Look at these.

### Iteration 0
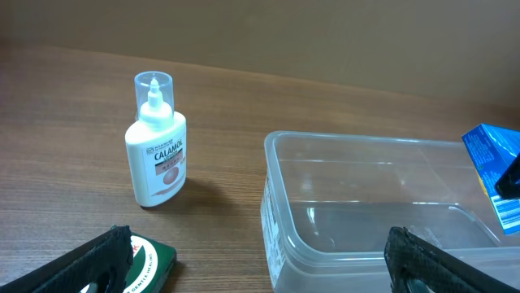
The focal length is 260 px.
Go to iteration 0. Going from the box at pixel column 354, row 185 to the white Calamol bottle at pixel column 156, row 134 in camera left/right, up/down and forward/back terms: 19.8 cm left, 5.5 cm up and 7.1 cm back.

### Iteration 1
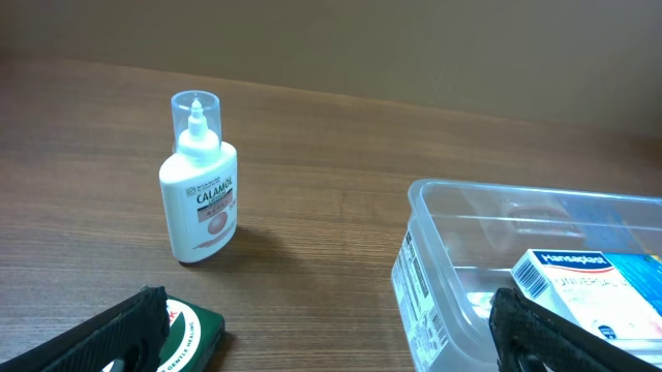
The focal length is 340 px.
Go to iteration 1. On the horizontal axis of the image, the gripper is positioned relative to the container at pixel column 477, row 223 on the left.
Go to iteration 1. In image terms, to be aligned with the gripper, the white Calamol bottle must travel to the right.
